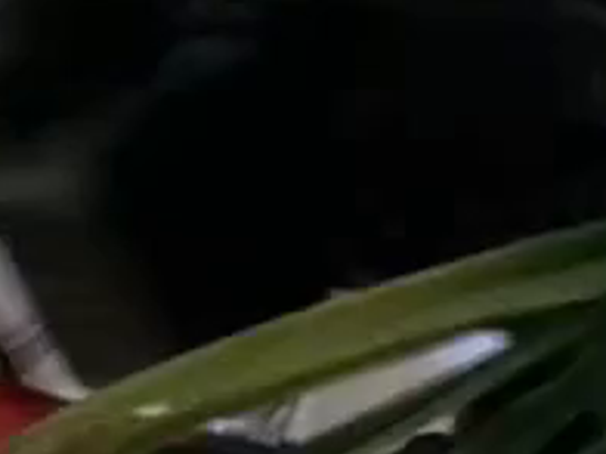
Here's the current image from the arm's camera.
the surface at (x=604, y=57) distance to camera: 13.9 centimetres
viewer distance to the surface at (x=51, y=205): 15.2 centimetres
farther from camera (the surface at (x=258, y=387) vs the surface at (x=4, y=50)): The surface at (x=4, y=50)
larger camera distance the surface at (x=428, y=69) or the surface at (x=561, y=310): The surface at (x=428, y=69)
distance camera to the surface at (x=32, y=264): 16.2 centimetres
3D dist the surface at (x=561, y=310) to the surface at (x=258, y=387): 3.9 centimetres
